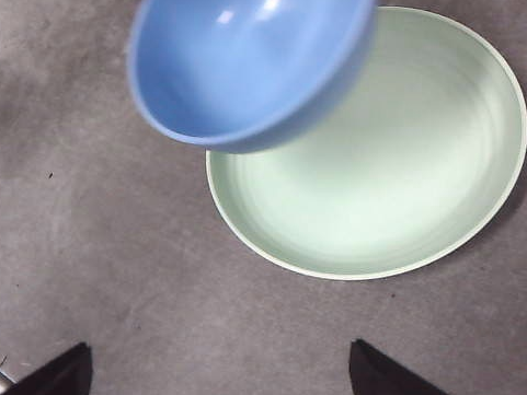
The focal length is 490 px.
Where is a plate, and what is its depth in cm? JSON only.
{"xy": [404, 172], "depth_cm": 32.2}
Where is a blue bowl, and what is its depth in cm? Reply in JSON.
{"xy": [239, 60], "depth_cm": 29.5}
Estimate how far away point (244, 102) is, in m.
0.285
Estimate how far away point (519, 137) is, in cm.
28.6
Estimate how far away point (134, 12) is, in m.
0.462
